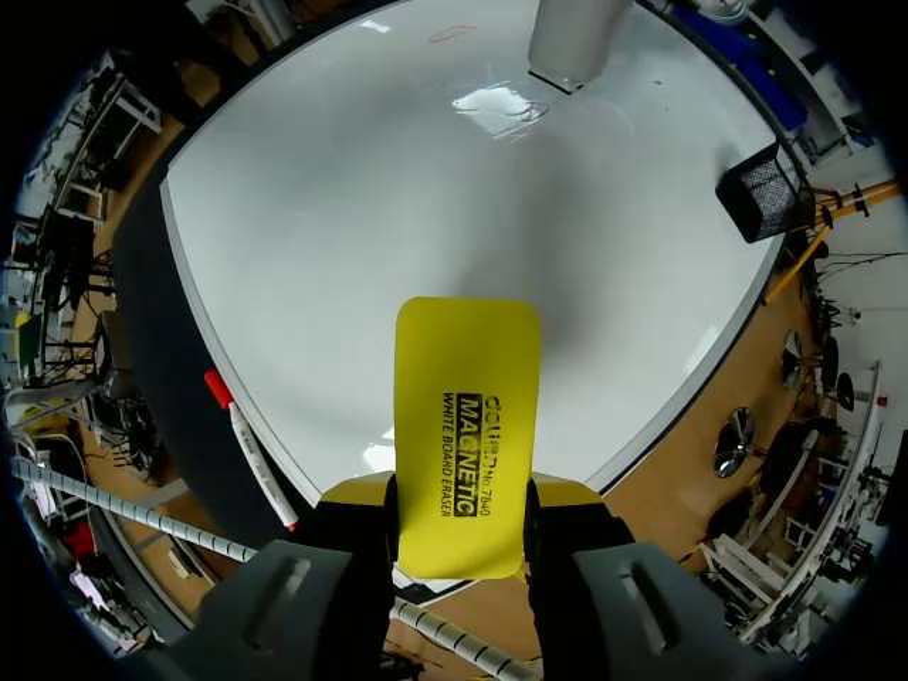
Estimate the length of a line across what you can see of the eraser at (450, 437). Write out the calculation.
True size ≈ 4.4 cm
Opposite edges: (395, 436), (534, 440)
Apparent size = √((534 - 395)² + (440 - 436)²) = 139 px
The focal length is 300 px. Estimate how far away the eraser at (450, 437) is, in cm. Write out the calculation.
Depth = focal length × true size / apparent size = 300 × 4.4 / 139 = 9.5 cm
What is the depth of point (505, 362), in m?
0.093
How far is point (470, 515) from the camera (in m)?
0.088
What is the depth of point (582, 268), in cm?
19.7
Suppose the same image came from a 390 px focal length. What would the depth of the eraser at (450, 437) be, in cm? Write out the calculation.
Depth = focal length × true size / apparent size = 390 × 4.4 / 139 = 12.3 cm
